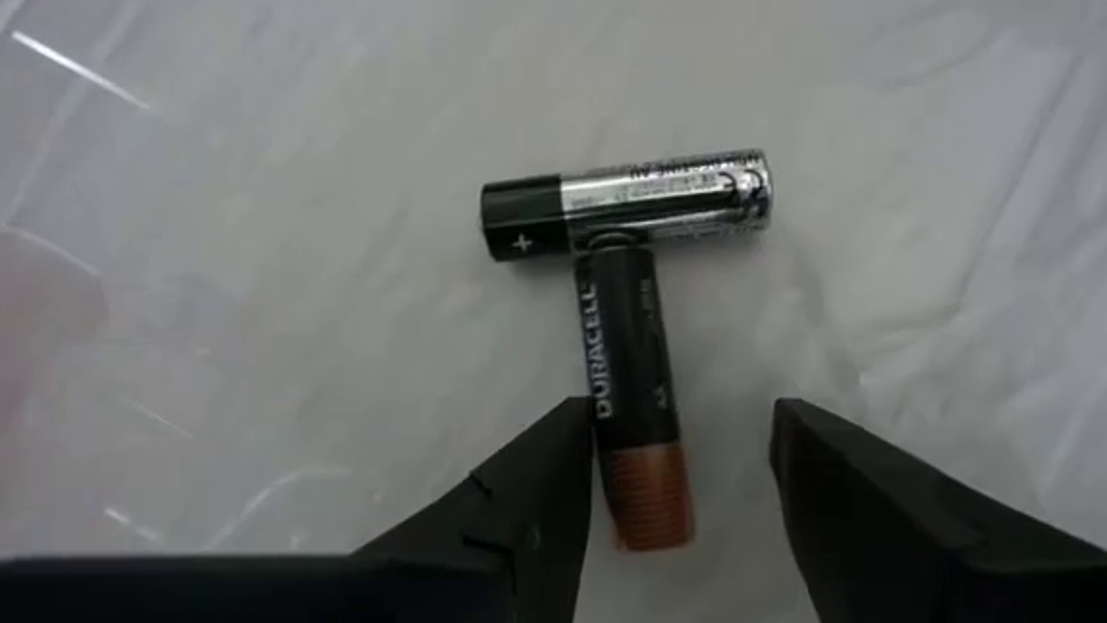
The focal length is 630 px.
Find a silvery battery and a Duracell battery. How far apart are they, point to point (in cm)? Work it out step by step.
Silvery battery: at (697, 195), depth ≈ 10.4 cm
Duracell battery: at (645, 481), depth ≈ 9.9 cm
Offset across the image ≈ 4.7 cm
Depth offset = 10.4 - 9.9 = 0.5 cm
Straight-line distance = sqrt(offset across the image^2 + depth offset^2) = sqrt(4.7^2 + 0.5^2) = 4.7 cm
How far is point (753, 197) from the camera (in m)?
0.103
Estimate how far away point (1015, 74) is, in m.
0.110
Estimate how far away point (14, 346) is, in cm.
12.2
